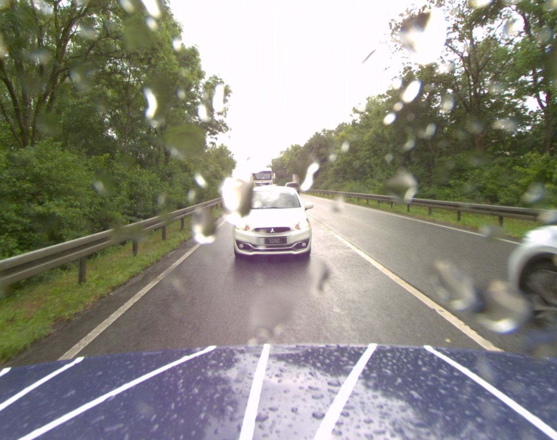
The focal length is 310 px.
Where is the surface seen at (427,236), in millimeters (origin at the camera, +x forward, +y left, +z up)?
(9528, -4397, -466)

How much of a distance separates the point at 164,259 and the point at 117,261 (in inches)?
44.5

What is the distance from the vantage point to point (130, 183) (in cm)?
1172

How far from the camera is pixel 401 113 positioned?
733 inches

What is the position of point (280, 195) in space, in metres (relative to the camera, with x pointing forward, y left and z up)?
(7.55, -0.03, 0.61)

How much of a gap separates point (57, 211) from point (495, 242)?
10606mm

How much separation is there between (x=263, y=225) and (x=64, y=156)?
5589 mm

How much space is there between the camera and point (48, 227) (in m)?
6.17

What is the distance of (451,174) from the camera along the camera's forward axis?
1777 cm

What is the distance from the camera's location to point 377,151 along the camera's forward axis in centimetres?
3164

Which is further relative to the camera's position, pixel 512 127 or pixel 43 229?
pixel 512 127

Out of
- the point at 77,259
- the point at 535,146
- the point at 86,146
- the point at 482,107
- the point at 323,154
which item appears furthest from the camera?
the point at 323,154

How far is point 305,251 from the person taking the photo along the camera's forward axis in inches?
265

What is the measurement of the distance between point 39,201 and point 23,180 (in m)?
0.55

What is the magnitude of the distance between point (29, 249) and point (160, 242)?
375cm

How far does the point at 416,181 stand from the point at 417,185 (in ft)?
7.04

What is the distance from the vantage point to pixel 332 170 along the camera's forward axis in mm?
43108

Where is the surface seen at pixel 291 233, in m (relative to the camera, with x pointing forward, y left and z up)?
(6.64, -0.27, -0.26)

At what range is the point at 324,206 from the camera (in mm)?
21356

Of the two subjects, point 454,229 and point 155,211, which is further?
point 155,211

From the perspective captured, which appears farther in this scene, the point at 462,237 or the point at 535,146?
the point at 535,146

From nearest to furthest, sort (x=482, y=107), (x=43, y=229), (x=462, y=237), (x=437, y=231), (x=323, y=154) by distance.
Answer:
(x=43, y=229), (x=462, y=237), (x=437, y=231), (x=482, y=107), (x=323, y=154)

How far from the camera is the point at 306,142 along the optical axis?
191 feet
